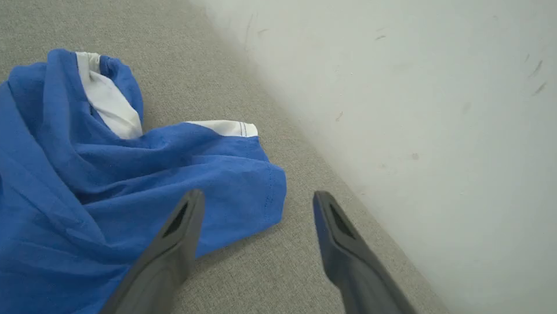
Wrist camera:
**Looking at this photo, what's the depth of pixel (341, 71)? (in mm) Return JSON.**
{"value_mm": 448}

**how far between pixel (54, 109) and pixel (214, 121)
(in mm) Return JSON.**
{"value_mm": 143}

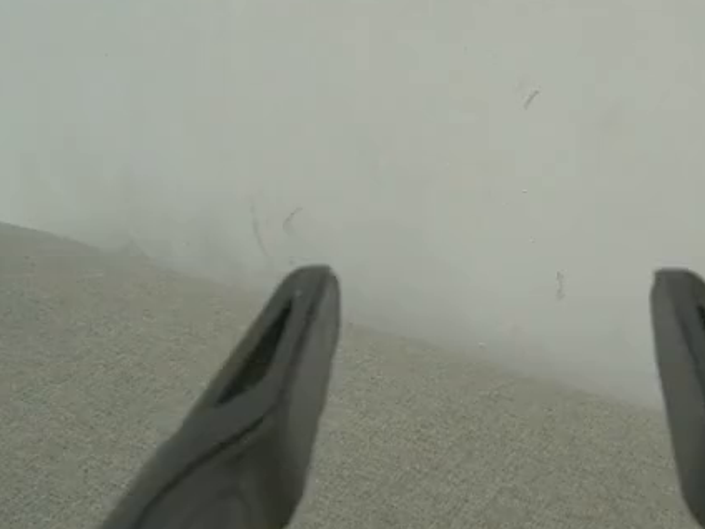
**Looking at this photo, what's the depth of pixel (103, 484)? (in mm) Return JSON.**
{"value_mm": 364}

**how far between pixel (122, 40) and pixel (103, 484)
(in mm) Return JSON.**
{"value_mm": 410}

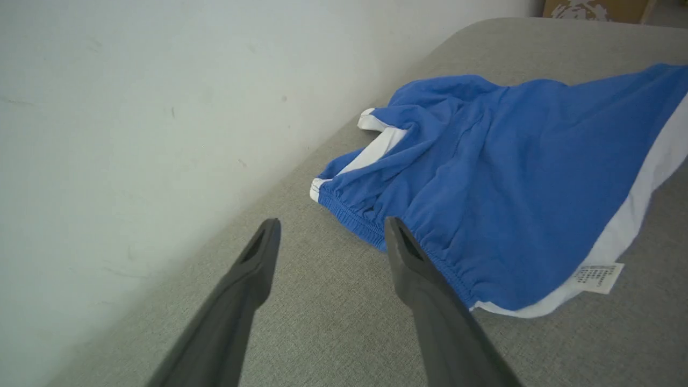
**Looking at this photo, what's the depth of pixel (393, 305)? (in mm) Return JSON.**
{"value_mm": 215}

**how far between pixel (319, 348) and pixel (371, 245)
(in mm) Return JSON.**
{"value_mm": 99}

